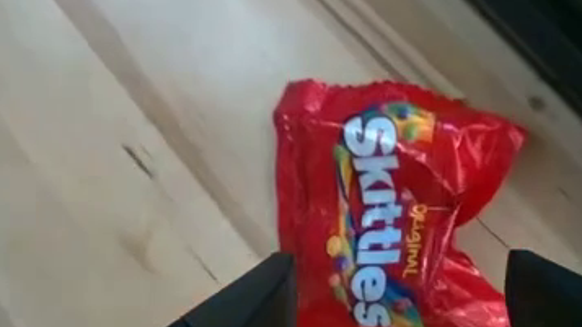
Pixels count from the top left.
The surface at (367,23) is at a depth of 15cm.
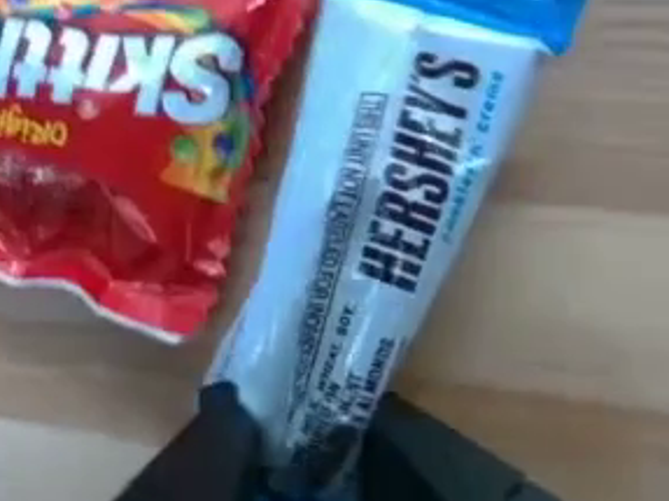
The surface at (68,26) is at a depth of 12cm.
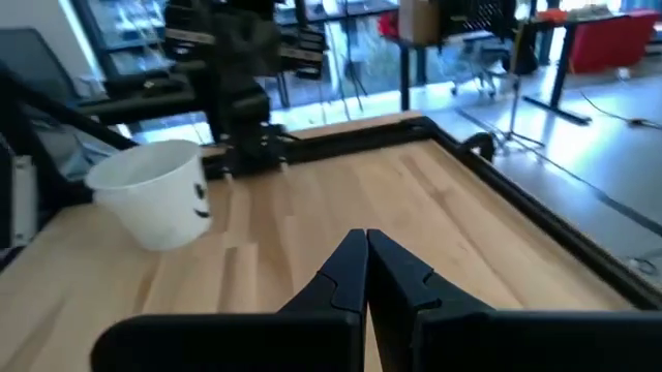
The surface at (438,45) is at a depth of 215cm.
